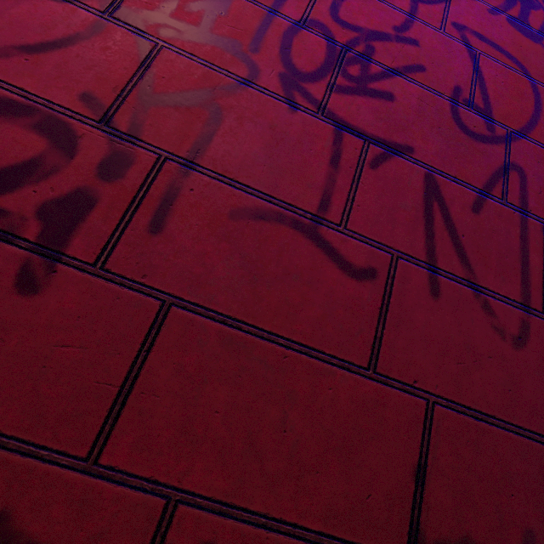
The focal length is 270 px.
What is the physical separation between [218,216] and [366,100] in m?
0.97

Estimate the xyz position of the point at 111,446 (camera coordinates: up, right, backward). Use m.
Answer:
(-0.49, -0.45, -0.77)

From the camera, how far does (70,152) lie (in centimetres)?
97

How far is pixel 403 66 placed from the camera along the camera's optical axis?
1.45 meters

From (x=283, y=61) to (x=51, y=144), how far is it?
41.3 inches

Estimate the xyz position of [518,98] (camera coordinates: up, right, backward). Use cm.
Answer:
(101, 143, -159)

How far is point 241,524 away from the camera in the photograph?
78 cm

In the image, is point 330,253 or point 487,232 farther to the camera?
point 487,232

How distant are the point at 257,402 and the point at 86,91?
131 centimetres

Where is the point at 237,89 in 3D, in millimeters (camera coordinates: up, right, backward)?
(797, -151, -1189)

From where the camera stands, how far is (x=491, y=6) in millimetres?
1795

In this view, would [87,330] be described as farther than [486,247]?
No

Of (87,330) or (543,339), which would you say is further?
(543,339)

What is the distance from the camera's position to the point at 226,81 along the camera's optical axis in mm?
1189

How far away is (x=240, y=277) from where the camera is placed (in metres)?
0.97

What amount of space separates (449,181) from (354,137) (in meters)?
0.50

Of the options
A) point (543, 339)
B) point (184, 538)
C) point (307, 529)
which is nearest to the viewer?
point (184, 538)

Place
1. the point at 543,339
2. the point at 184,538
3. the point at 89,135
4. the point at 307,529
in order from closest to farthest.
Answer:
the point at 184,538, the point at 307,529, the point at 89,135, the point at 543,339

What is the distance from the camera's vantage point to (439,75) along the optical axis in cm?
150

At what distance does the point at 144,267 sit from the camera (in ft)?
3.00

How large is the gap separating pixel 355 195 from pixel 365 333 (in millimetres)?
581

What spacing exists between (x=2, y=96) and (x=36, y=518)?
4.38ft

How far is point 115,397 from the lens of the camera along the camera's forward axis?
2.62 feet
